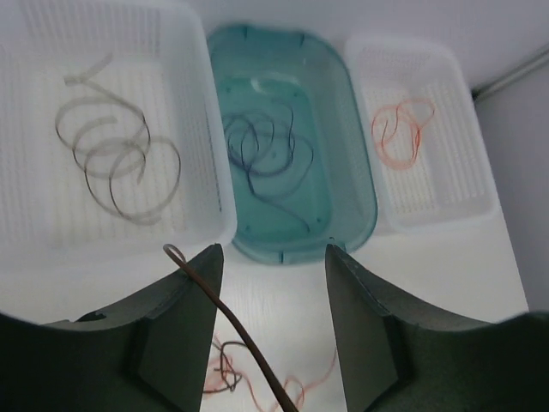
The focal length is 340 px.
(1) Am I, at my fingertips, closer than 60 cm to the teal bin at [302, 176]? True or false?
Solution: true
